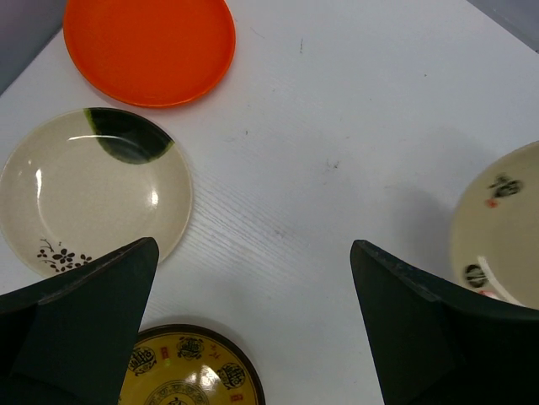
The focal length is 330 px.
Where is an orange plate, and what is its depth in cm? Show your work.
Pixel: (150, 46)
Edges: (69, 54), (233, 54)
Size in pixels = 233 - 69 = 164 px
True size ≈ 14.5 cm
Depth = focal length × true size / size in pixels = 330 × 14.5 / 164 = 29.2 cm
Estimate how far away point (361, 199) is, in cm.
33.2
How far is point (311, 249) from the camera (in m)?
0.314
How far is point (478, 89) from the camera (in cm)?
38.4
